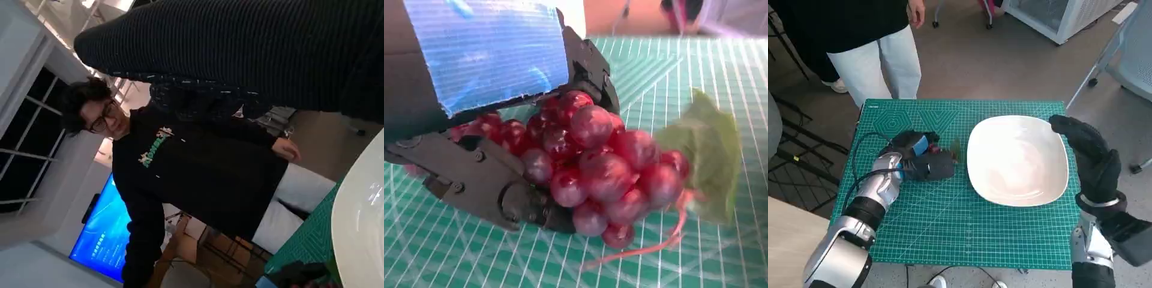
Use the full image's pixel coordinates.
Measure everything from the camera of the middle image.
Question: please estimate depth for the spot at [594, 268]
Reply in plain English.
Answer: That's 11.4 centimeters.

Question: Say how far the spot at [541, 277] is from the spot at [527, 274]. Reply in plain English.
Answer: Looks like 0.8 centimeters.

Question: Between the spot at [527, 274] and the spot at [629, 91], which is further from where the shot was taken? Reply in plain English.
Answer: Probably the spot at [629, 91].

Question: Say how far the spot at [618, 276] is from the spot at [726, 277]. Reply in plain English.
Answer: approx 4.8 centimeters

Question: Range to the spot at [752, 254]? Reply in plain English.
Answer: Looks like 11.1 centimeters.

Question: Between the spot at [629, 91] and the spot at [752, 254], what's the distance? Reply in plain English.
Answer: roughly 13.4 centimeters

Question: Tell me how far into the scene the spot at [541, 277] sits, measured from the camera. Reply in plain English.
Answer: Maybe 11.4 centimeters.

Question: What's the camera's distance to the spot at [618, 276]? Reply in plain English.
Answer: That's 11.0 centimeters.

